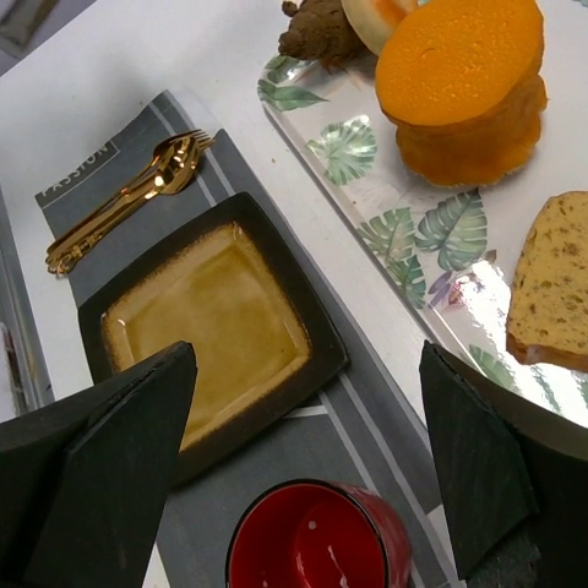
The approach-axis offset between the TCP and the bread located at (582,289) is 11.5 cm.
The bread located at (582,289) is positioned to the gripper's right.
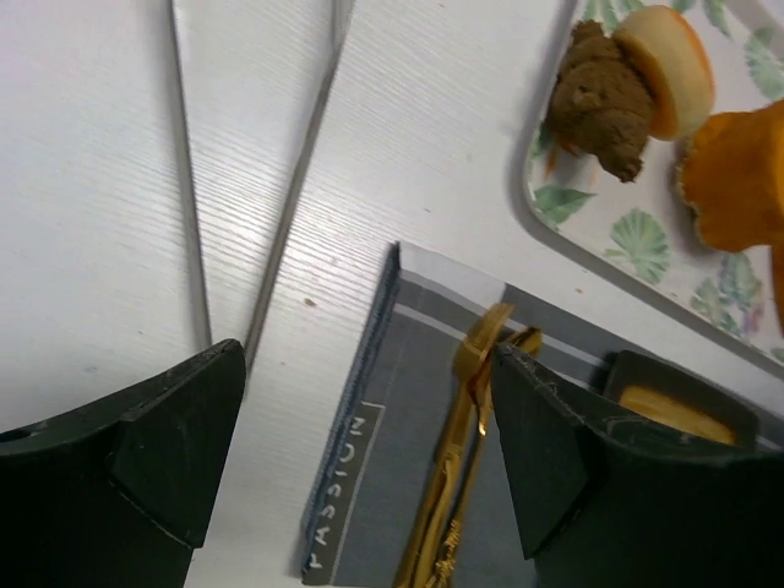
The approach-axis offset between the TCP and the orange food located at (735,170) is 22.3 cm.
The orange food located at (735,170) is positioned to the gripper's right.
